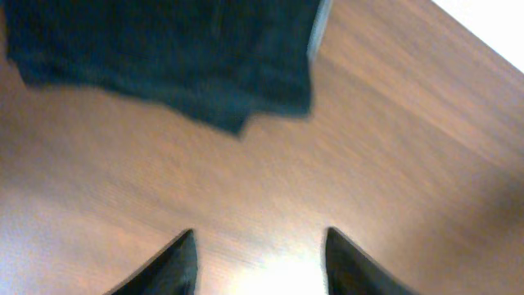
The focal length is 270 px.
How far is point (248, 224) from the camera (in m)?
0.31
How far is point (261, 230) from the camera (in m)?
0.32
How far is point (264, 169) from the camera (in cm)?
31.4
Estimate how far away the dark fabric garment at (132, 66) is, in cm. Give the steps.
True size ≈ 28.8 cm
Edge pixels: (18, 66), (308, 66)
Size in pixels = 308 - 18 = 290 px
Depth = focal length * true size / size in pixels = 270 * 28.8 / 290 = 26.8 cm
